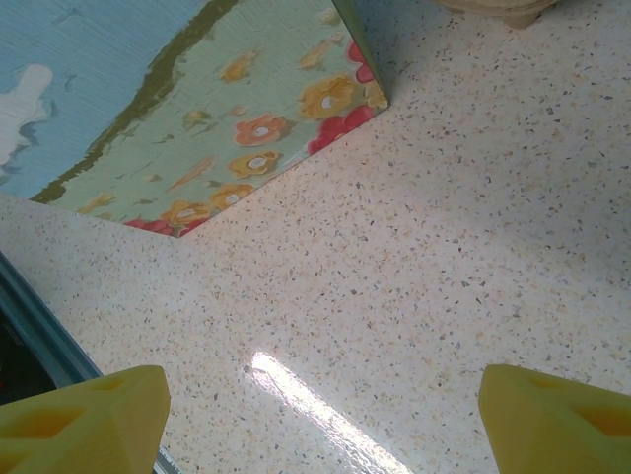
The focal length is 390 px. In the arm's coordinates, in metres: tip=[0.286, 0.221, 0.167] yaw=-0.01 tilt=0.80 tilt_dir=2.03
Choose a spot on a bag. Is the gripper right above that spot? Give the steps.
Bag: pixel (177, 109)
Spot straight below the gripper: (432, 351)
Error right in the picture ≈ -0.104 m
Error up in the picture ≈ 0.128 m
Picture right, in the arm's axes = (cos(yaw), sin(yaw)) = (cos(-0.01), sin(-0.01)) = (1.000, -0.010)
Picture up, in the arm's axes = (-sin(yaw), cos(yaw)) = (0.010, 1.000)
Move = error right · picture right + error up · picture up = -0.104 · (1.000, -0.010) + 0.128 · (0.010, 1.000) = (-0.103, 0.129) m
New position = tip + move = (0.286, 0.221) + (-0.103, 0.129) = (0.183, 0.350) m
Length of the move = √((-0.103)² + 0.129²) = 0.165 m
Lined up (within 0.02 m)? 0.165 ≥ 0.02, so no
